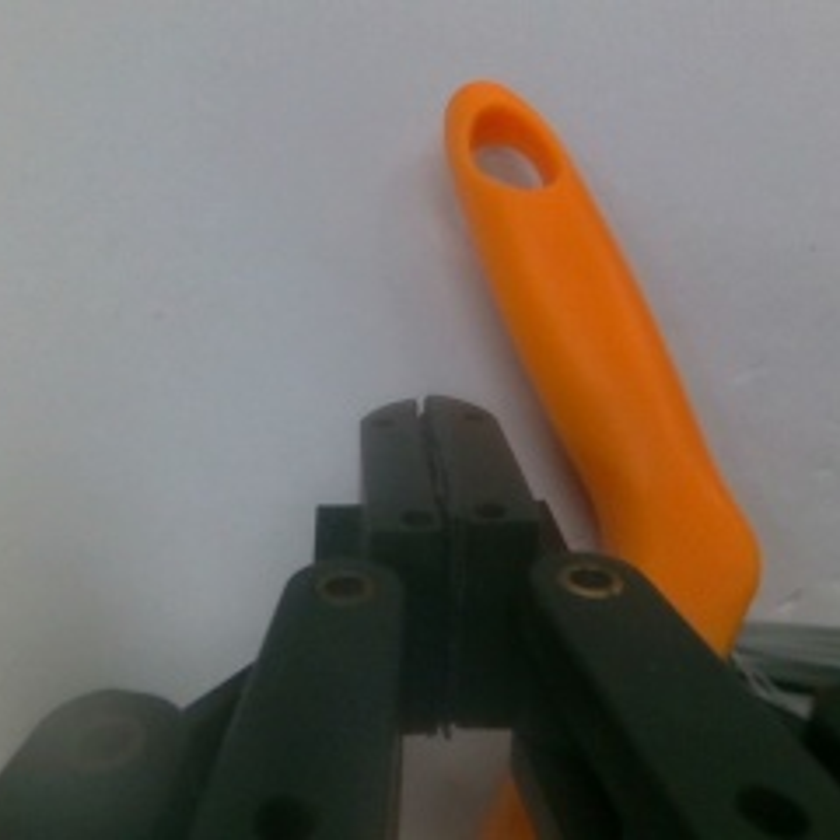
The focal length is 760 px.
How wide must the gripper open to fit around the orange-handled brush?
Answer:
19 millimeters
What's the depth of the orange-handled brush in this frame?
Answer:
102 millimeters
